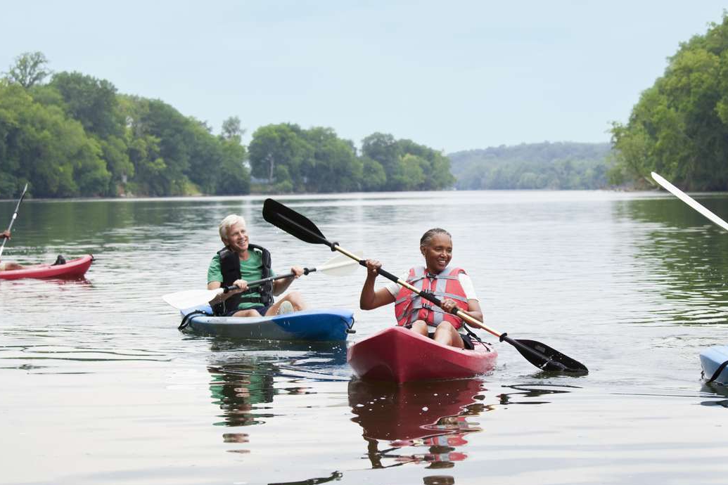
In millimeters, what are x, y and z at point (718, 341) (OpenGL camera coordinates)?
(3245, -905, -11366)

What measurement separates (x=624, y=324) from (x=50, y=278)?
33.2ft

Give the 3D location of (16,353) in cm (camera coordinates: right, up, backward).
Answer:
(-306, -98, -1126)

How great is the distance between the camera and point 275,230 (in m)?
40.7

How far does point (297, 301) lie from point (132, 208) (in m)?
69.5

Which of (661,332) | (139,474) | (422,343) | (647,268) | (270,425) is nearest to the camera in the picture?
(139,474)

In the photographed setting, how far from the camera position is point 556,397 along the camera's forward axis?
339 inches

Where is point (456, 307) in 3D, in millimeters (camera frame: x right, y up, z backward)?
(708, -500, -9638)

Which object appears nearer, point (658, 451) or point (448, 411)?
point (658, 451)

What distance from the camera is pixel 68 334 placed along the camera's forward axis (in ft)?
41.7

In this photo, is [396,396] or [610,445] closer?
[610,445]

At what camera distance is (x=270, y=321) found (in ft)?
38.4

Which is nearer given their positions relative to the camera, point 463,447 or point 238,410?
point 463,447

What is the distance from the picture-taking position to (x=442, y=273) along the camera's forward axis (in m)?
9.93

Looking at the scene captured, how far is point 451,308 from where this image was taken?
379 inches

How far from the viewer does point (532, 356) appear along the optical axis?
985 cm

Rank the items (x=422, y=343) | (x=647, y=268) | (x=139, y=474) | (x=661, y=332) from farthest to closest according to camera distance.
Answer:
(x=647, y=268), (x=661, y=332), (x=422, y=343), (x=139, y=474)

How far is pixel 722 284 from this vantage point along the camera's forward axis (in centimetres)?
1708

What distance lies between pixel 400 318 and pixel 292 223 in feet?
5.63

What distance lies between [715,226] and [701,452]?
95.0 ft

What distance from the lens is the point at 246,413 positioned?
807cm

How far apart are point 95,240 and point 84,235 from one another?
3.76 m

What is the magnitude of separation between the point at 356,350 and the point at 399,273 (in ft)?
38.3
